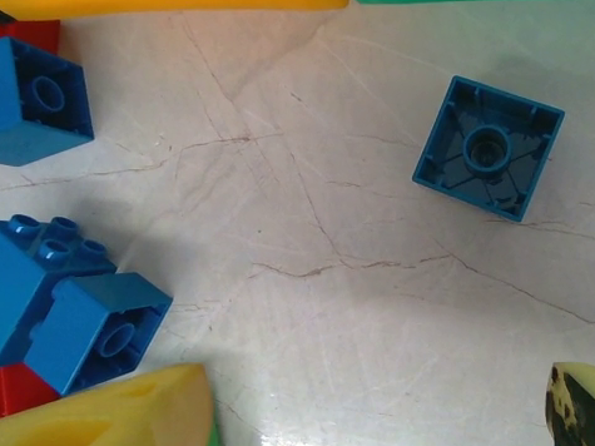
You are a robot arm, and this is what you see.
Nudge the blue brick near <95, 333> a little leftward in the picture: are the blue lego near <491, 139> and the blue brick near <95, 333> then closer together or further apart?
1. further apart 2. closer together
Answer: 1
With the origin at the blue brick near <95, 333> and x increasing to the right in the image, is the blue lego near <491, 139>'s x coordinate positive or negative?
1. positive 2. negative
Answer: 1
